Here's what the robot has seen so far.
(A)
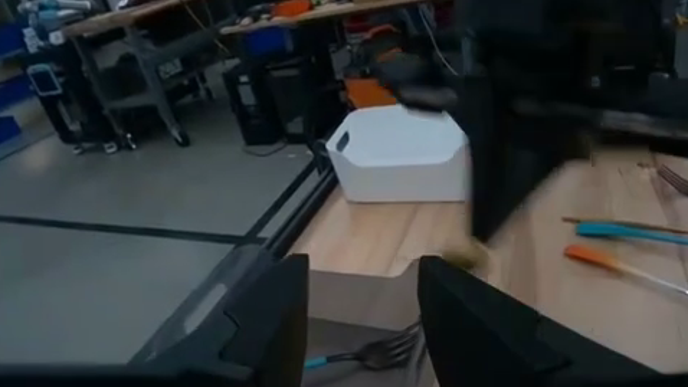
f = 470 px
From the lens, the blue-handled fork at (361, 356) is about 39 cm away.
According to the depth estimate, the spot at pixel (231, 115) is 387 cm from the camera.
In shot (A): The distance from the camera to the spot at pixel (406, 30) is 304 cm.
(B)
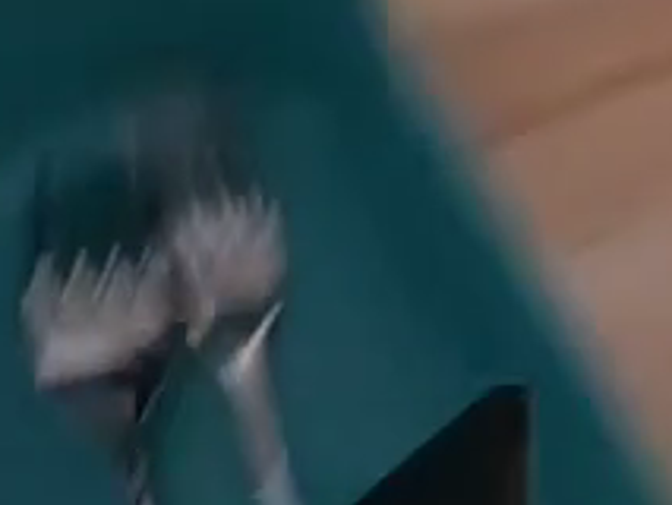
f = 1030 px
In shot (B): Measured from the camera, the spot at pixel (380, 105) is 18 cm away.
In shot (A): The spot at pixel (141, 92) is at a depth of 356 cm.
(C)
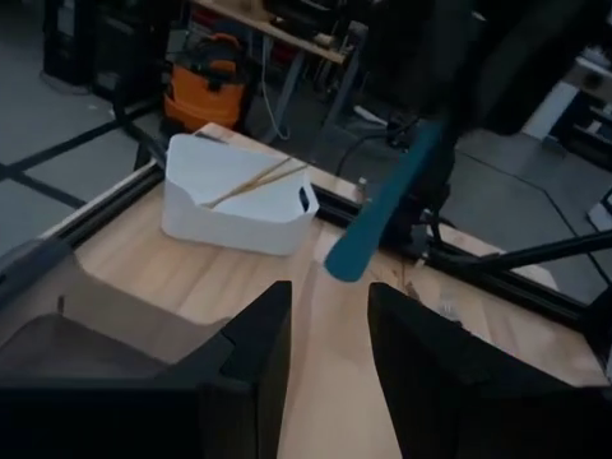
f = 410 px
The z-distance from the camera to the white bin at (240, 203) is 58 cm.
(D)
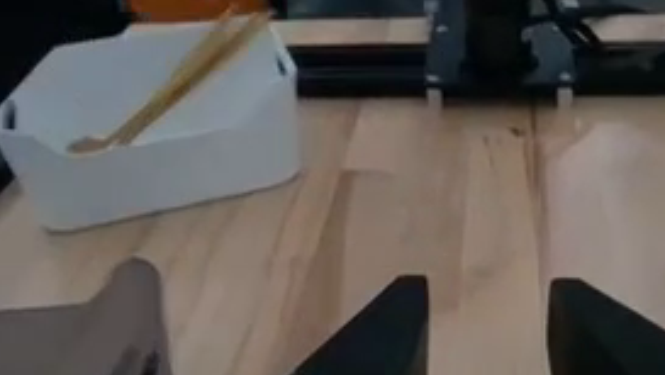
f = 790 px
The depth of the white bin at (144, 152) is 52 cm.
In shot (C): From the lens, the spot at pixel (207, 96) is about 248 cm away.
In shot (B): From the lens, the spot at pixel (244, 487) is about 20 cm away.
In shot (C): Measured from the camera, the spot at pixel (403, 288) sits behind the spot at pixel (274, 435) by 52 cm.
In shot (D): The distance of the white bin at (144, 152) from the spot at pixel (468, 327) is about 24 cm.
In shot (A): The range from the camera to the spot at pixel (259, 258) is 43 cm.
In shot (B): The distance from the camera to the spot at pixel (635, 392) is 20 cm.
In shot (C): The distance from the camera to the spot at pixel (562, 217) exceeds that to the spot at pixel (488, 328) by 339 cm.
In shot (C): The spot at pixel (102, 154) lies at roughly 211 cm from the camera.
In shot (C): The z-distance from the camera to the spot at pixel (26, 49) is 276 cm.
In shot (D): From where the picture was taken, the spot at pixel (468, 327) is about 42 cm away.
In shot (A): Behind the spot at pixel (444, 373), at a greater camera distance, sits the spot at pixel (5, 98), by 463 cm.
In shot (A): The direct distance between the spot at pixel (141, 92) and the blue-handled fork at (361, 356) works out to 366 cm.
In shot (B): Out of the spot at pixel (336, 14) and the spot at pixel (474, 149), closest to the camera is the spot at pixel (336, 14).
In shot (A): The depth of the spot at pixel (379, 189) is 59 cm.
